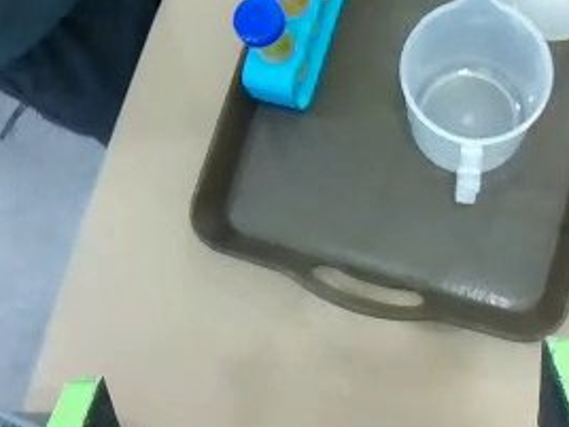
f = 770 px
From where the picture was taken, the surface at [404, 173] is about 57.7cm away.
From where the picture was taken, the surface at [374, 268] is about 57.1cm away.
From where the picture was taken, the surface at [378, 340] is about 56.6cm away.
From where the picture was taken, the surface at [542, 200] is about 55.5cm away.
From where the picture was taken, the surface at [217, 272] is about 59.6cm away.
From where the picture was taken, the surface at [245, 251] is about 57.1cm away.
